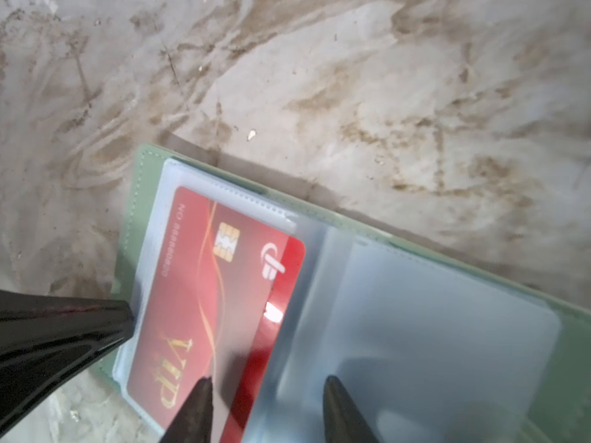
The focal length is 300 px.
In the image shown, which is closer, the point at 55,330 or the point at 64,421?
the point at 55,330

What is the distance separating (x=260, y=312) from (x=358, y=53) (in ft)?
0.28

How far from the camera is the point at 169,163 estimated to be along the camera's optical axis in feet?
0.37

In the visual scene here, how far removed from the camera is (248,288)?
0.10 metres

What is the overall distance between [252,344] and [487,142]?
0.296 feet

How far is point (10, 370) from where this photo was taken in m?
0.10

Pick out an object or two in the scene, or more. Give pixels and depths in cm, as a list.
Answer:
- red card (200, 293): 10.3 cm

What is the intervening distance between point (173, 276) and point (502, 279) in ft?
0.35

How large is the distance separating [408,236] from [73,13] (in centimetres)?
18.6

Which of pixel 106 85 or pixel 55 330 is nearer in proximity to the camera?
pixel 55 330

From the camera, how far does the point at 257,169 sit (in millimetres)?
111

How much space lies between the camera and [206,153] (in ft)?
0.38

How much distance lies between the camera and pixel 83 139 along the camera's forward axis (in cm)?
13.8

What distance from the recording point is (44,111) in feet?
0.48

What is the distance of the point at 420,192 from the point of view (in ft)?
0.31

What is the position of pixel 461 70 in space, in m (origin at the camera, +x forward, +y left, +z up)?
(0.092, -0.048, 0.041)

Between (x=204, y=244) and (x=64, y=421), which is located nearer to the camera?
(x=204, y=244)

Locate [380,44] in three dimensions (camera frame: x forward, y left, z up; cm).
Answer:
(9.9, -2.7, 5.3)
